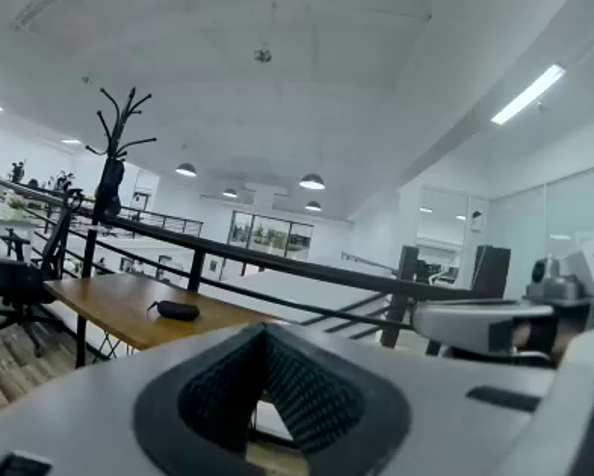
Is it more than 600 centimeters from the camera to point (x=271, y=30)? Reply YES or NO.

NO

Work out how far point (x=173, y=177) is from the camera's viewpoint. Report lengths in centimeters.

~529.3 centimeters

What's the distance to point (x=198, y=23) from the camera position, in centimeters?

~210.2 centimeters

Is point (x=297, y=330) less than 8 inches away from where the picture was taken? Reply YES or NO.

YES

